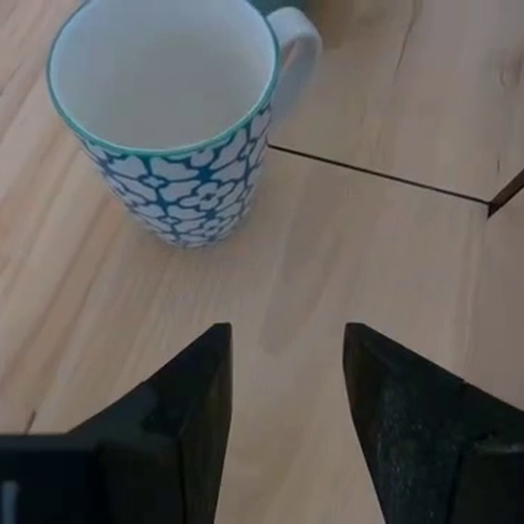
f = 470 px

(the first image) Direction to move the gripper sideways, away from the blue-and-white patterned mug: right.
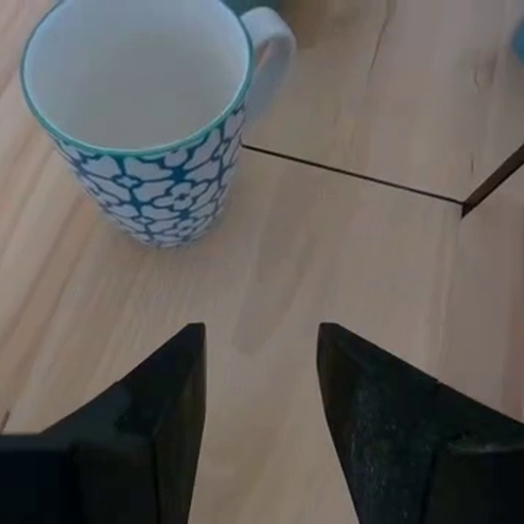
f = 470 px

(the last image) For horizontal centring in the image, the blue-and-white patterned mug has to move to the right.
